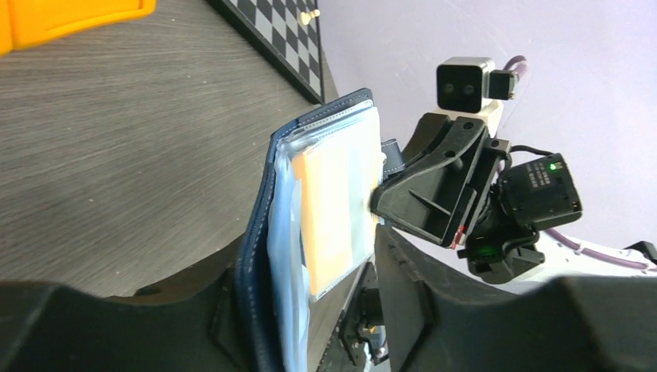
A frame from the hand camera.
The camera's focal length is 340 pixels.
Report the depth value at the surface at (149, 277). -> Somewhere near 9.9 inches.
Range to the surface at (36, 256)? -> Roughly 7.6 inches.
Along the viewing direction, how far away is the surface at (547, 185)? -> Approximately 11.3 inches.
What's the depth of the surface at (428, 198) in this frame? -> The depth is 9.6 inches.
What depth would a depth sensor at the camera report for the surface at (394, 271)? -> About 4.1 inches from the camera.
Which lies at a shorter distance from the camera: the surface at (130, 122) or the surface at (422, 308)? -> The surface at (422, 308) is closest.
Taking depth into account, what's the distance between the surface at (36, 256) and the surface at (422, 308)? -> About 8.8 inches.
